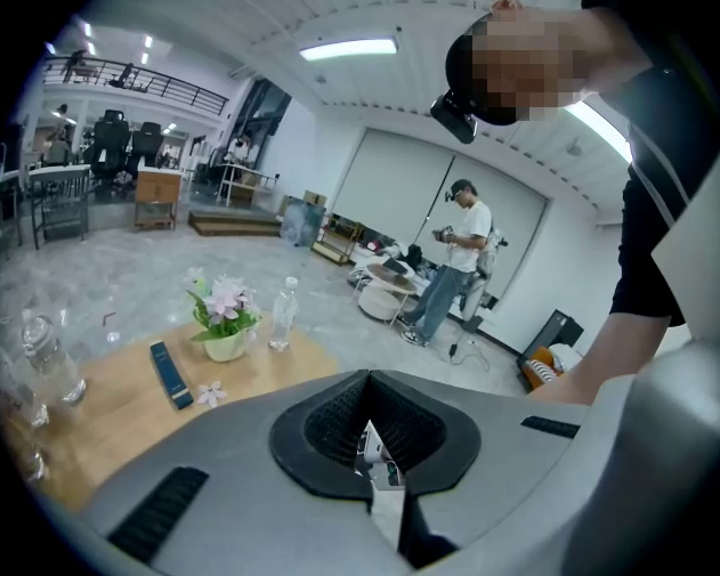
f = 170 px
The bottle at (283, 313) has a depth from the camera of 42.7 cm.
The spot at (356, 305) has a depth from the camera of 194.2 cm.
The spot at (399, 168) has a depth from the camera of 266.0 cm.
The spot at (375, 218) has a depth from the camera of 303.2 cm.
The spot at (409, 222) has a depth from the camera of 284.6 cm.
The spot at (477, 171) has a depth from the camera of 218.7 cm.
